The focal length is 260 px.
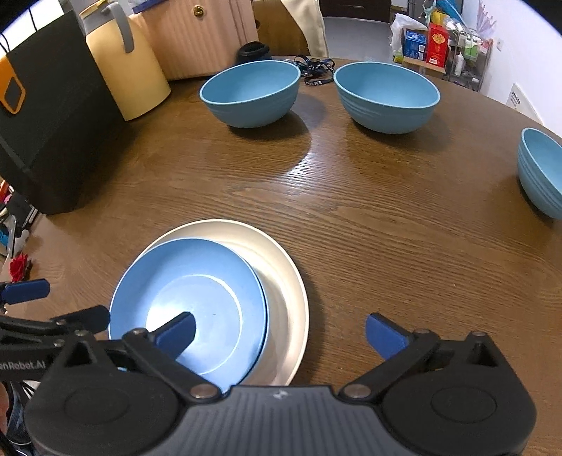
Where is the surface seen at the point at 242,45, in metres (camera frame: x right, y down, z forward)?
(-0.086, -0.464, 0.434)

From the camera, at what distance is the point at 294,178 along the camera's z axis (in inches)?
12.25

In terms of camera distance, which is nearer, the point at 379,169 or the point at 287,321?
the point at 287,321

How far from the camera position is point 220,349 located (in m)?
0.201

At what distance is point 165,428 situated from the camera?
4.1 centimetres

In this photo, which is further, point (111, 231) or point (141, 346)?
point (111, 231)

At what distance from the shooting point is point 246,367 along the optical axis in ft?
0.593

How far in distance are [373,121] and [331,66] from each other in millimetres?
232

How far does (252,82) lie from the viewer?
372 mm

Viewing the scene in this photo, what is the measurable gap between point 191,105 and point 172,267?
0.397m

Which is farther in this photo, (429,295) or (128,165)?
(128,165)

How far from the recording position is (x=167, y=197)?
1.085ft

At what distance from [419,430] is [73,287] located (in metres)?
0.416

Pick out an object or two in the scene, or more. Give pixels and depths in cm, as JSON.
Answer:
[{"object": "cream jug", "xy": [128, 66], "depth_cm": 36.2}, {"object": "lanyard", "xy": [316, 70], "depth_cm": 41.9}]

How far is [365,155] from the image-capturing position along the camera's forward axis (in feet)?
1.031

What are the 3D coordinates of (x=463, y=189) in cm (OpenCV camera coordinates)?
(23.5, -8.6, 27.2)

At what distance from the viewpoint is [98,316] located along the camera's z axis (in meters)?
0.126

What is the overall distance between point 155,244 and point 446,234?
0.321m
